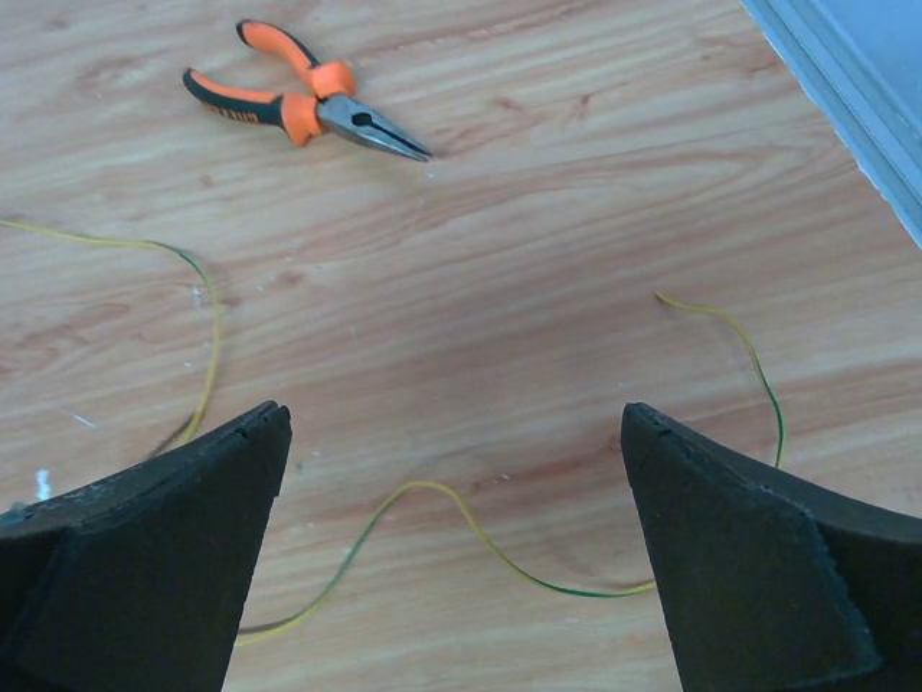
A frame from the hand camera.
How far does the arm still need to advance before the fingertips are even with the orange-handled pliers? about 18.2 centimetres
Does the ray from the fingers go within 4 centimetres of the orange-handled pliers? Yes or no? no
